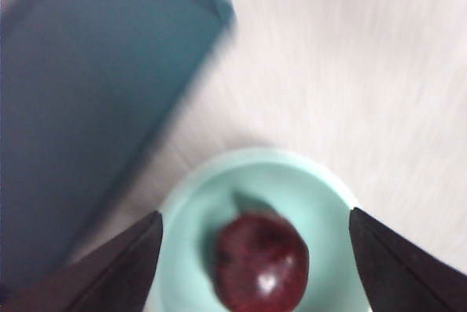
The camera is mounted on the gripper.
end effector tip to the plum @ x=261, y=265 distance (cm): 7.4
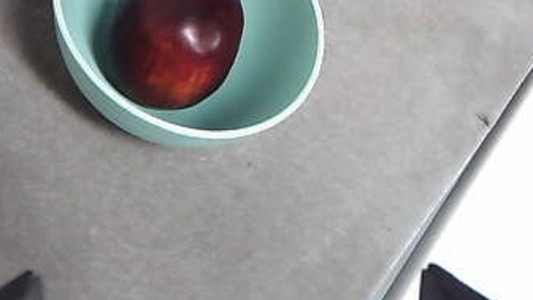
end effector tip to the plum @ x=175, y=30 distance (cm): 18.7
